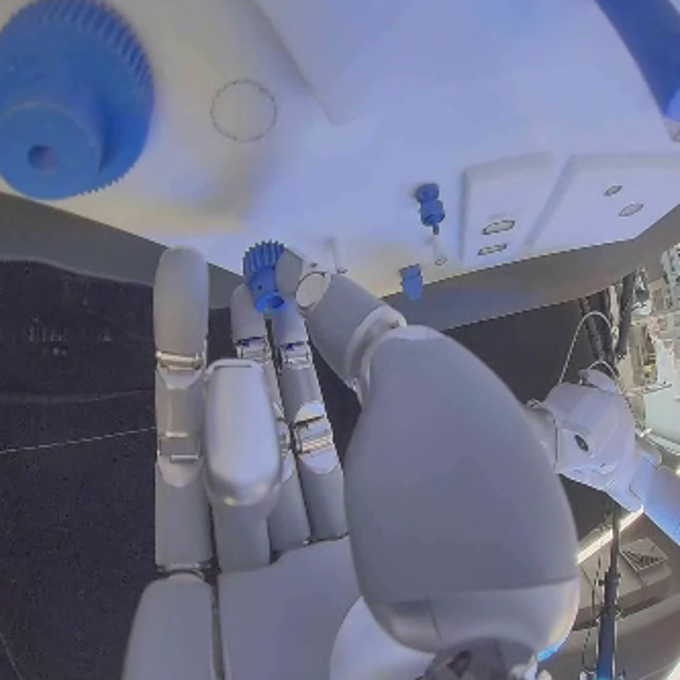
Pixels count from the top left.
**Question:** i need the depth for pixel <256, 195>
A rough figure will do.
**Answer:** Estimated at 13 cm.

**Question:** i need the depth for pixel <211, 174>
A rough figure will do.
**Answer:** Estimated at 11 cm.

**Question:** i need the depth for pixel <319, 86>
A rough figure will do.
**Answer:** Estimated at 7 cm.

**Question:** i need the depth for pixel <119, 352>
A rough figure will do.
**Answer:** Estimated at 56 cm.

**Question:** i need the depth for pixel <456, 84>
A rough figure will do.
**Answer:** Estimated at 8 cm.

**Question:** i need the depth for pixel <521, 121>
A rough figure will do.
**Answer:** Estimated at 10 cm.

